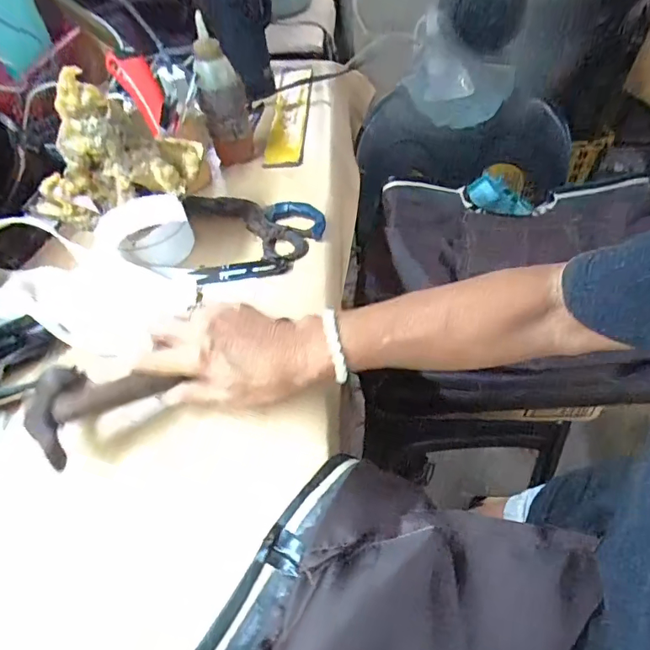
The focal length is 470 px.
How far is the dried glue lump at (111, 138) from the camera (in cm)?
40.8
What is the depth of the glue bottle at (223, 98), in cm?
53.3
